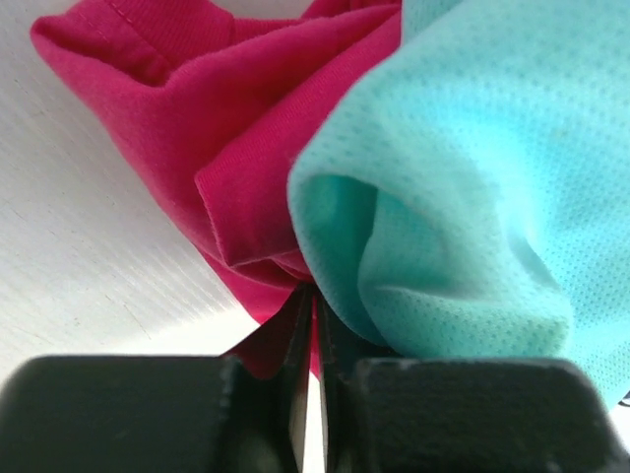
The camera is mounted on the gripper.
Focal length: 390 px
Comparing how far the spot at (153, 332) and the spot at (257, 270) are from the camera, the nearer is the spot at (257, 270).
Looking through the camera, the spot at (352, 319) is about 9cm away.
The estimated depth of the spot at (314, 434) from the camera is 27cm.
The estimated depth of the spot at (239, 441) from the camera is 4cm.
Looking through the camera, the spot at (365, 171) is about 6cm away.
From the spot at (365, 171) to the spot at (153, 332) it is 14cm.
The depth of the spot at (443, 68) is 6cm.
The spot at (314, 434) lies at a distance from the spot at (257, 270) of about 18cm.
